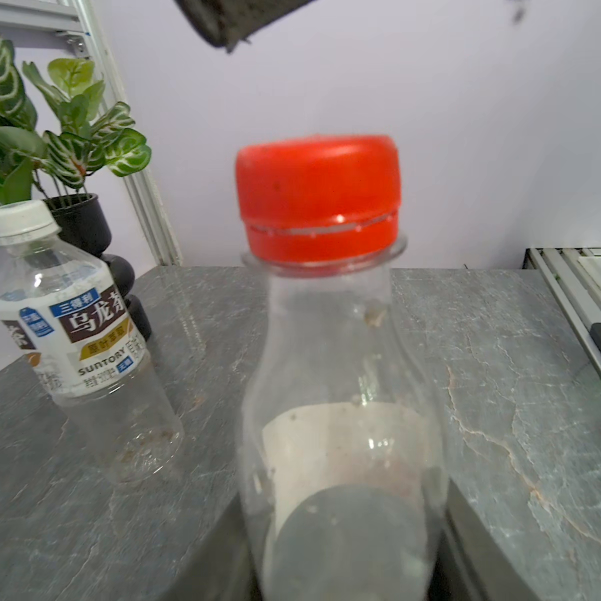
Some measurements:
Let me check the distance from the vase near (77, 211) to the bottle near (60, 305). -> 0.213 meters.
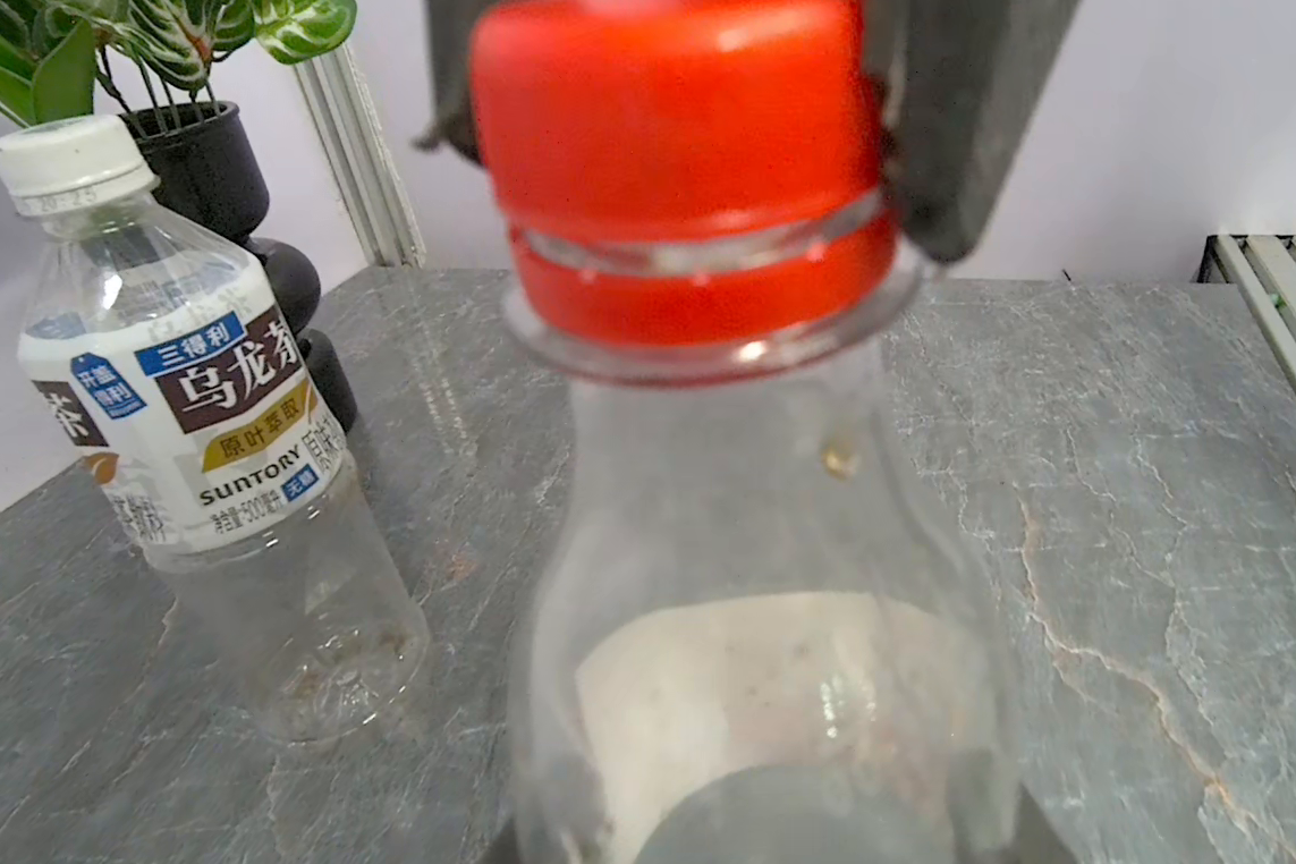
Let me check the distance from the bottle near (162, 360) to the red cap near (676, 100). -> 0.223 meters.
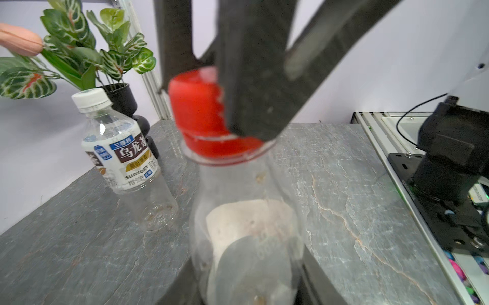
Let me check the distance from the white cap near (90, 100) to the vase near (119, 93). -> 0.196 meters.
